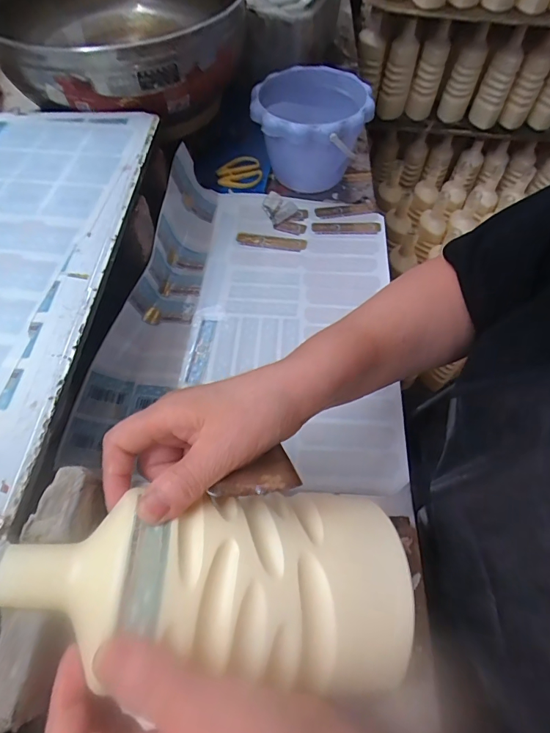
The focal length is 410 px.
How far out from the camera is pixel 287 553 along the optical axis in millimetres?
234

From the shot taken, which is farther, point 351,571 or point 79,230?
point 79,230

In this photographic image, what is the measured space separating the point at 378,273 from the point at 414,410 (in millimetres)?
171

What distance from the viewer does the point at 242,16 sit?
49.7cm

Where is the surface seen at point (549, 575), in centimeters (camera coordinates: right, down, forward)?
(14.5, 11.0, 21.9)

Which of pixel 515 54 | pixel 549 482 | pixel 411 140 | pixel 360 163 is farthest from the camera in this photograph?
pixel 411 140

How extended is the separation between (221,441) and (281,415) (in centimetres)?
3.9

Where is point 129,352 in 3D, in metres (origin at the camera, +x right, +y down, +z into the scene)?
(-0.158, -0.016, 0.452)

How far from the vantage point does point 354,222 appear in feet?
1.834

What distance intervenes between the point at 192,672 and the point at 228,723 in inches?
0.97

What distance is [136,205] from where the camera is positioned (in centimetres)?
40.9

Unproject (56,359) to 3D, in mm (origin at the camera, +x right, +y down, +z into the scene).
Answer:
(-163, -6, 313)

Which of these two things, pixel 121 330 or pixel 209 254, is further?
pixel 209 254

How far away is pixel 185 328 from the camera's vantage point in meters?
0.479

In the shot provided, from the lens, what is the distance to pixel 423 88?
3.683 feet

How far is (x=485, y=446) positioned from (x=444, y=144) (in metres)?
1.216

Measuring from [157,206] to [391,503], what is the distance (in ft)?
1.275

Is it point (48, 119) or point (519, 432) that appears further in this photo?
point (48, 119)

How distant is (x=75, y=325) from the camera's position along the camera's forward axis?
1.074 ft

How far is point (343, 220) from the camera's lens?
562mm

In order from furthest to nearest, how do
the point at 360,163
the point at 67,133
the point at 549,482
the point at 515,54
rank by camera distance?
the point at 515,54 → the point at 360,163 → the point at 67,133 → the point at 549,482

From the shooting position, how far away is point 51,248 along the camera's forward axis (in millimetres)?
367

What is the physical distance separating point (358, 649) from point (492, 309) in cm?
23.0
